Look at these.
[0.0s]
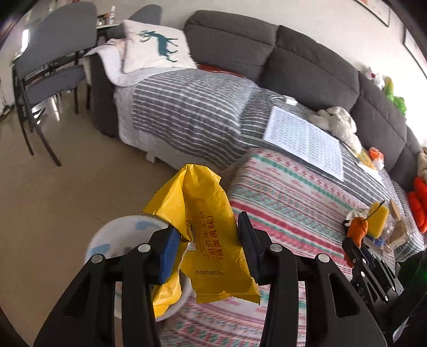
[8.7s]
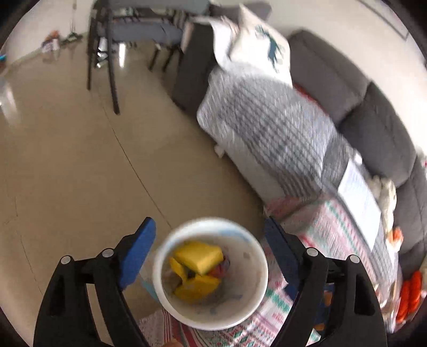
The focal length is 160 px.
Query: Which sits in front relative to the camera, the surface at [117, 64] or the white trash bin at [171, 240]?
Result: The white trash bin at [171, 240].
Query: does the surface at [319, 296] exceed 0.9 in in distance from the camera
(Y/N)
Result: Y.
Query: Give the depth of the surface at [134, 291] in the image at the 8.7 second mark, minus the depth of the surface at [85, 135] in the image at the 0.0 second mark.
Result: -16.0 in.
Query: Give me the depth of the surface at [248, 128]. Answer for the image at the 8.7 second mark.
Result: Approximately 22.2 in.
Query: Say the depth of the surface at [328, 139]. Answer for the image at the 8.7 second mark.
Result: Approximately 22.1 in.
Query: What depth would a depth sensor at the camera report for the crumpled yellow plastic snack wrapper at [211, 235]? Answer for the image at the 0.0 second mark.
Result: Approximately 4.2 in.
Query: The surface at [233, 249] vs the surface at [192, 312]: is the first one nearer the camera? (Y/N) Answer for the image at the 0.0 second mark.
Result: Y.
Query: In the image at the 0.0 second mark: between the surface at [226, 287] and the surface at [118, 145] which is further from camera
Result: The surface at [118, 145].
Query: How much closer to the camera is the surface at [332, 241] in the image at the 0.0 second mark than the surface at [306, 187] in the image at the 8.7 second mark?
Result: 6.9 in.
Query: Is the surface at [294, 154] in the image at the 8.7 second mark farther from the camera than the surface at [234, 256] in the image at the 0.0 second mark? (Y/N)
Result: Y.
